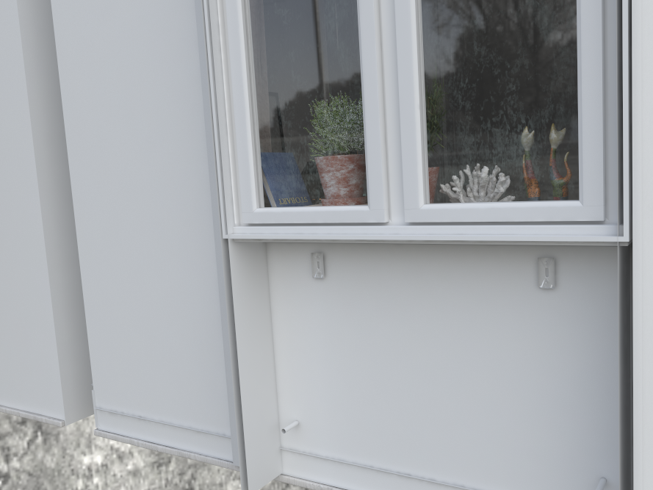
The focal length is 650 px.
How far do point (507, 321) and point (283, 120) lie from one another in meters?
0.80

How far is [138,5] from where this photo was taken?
7.20 ft

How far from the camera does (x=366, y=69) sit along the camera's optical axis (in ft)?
5.30

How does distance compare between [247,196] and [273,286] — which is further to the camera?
[273,286]

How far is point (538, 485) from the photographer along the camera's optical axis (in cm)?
166

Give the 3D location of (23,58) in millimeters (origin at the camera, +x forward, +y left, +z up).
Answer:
(2560, 1178, 725)

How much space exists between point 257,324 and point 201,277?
318 millimetres

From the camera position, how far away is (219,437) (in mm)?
2256

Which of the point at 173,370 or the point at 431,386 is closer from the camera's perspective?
the point at 431,386

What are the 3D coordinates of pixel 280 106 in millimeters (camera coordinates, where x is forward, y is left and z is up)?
(1799, 125, 382)

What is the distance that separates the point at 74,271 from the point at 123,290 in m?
0.46

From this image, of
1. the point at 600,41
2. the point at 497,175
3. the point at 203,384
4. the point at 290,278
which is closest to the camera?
the point at 600,41

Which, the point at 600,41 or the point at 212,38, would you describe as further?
the point at 212,38

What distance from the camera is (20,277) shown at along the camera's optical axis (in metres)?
2.76

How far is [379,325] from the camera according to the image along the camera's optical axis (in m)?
1.85

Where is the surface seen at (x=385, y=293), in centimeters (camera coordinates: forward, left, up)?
(183, -17, -14)

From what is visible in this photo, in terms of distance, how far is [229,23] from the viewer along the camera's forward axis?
1.83 m

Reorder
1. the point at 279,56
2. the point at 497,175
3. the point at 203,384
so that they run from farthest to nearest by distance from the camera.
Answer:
the point at 203,384 > the point at 279,56 > the point at 497,175

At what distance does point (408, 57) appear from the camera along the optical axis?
155cm

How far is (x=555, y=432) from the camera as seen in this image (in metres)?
1.62

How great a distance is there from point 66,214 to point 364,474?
164 centimetres

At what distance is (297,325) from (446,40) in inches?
37.5

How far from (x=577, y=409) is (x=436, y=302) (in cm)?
44
